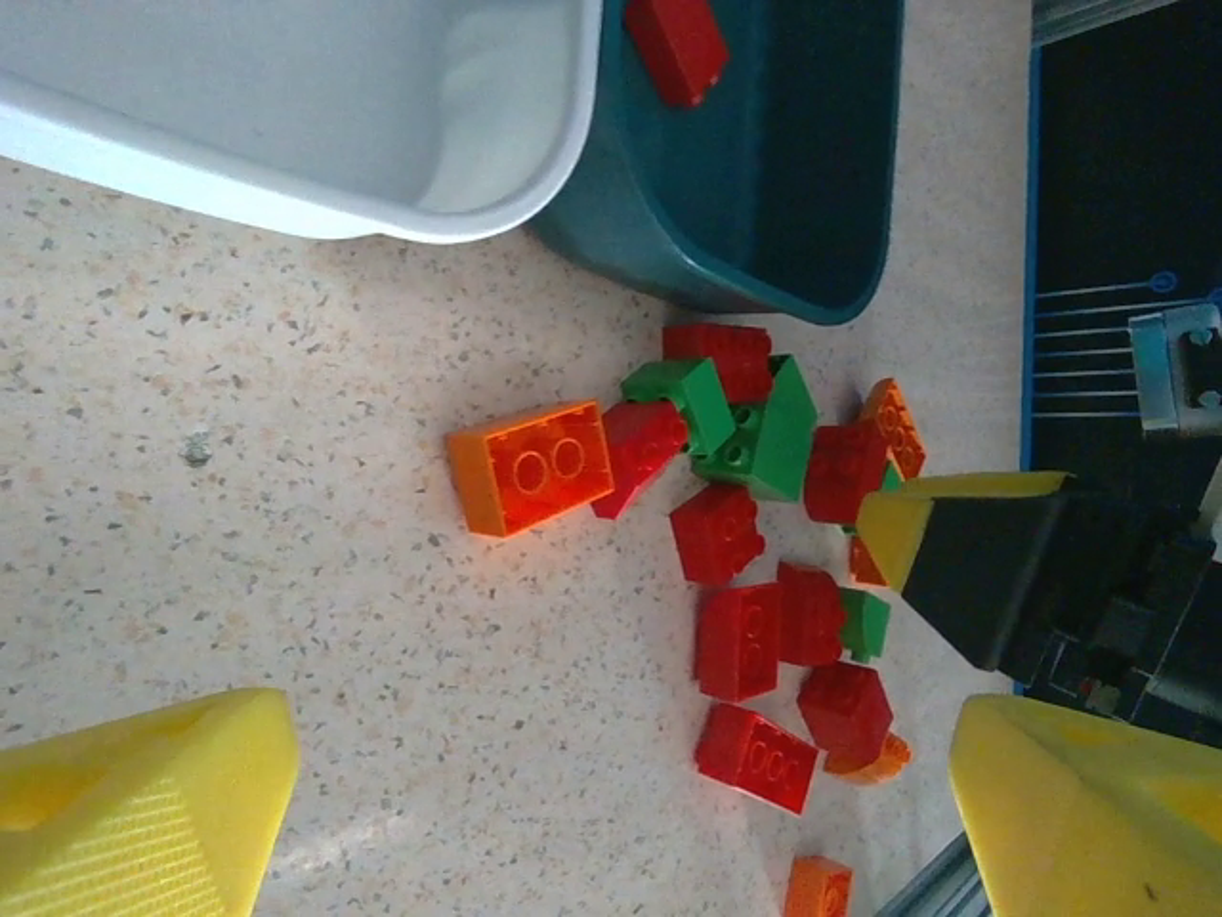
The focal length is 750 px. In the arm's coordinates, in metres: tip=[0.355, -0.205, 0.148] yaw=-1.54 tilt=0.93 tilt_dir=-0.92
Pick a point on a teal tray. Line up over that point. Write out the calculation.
Teal tray: at (802, 153)
Where the gripper would land: (227, 595)
Gap right in the picture ≈ 0.219 m
Gap up in the picture ≈ 0.168 m
Picture right, in the arm's axes = (cos(yaw), sin(yaw)) = (cos(-1.54), sin(-1.54)) = (0.031, -1.000)
Picture up, in the arm's axes = (-sin(yaw), cos(yaw)) = (1.000, 0.031)
Move = gap right · picture right + gap up · picture up = 0.219 · (0.031, -1.000) + 0.168 · (1.000, 0.031) = (0.175, -0.214) m
Target = tip + move = (0.355, -0.205) + (0.175, -0.214) = (0.530, -0.419) m
Distance to move = √(0.175² + (-0.214)²) = 0.276 m
Lined up before the move (within 0.02 m)? 0.276 ≥ 0.02, so no
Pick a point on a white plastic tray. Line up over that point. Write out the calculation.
White plastic tray: at (228, 169)
Where the gripper would land: (227, 595)
Gap right in the picture ≈ -0.023 m
Gap up in the picture ≈ 0.084 m
Picture right, in the arm's axes = (cos(yaw), sin(yaw)) = (cos(-1.54), sin(-1.54)) = (0.031, -1.000)
Picture up, in the arm's axes = (-sin(yaw), cos(yaw)) = (1.000, 0.031)
Move = gap right · picture right + gap up · picture up = -0.023 · (0.031, -1.000) + 0.084 · (1.000, 0.031) = (0.083, 0.026) m
Target = tip + move = (0.355, -0.205) + (0.083, 0.026) = (0.438, -0.179) m
Distance to move = √(0.083² + 0.026²) = 0.087 m
Lined up before the move (within 0.02 m)? 0.087 ≥ 0.02, so no
